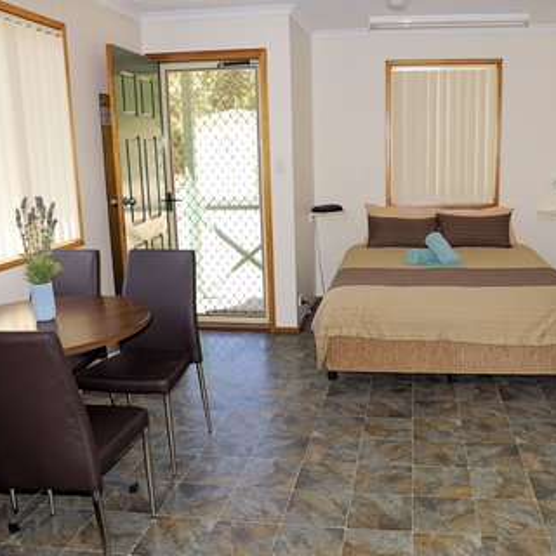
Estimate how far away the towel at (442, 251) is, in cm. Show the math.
Edges: (428, 234), (454, 265)
Actual size ≈ 30.2 cm
Size in pixels = √((454 - 428)² + (265 - 234)²) = 40 px
Focal length ≈ 580 px
Depth = focal length × actual size / size in pixels = 580 × 30.2 / 40 = 437.9 cm
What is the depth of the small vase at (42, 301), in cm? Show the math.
Edges: (40, 283), (46, 322)
Actual size ≈ 16.2 cm
Size in pixels = √((46 - 40)² + (322 - 283)²) = 39 px
Depth = focal length × actual size / size in pixels = 580 × 16.2 / 39 = 240.9 cm
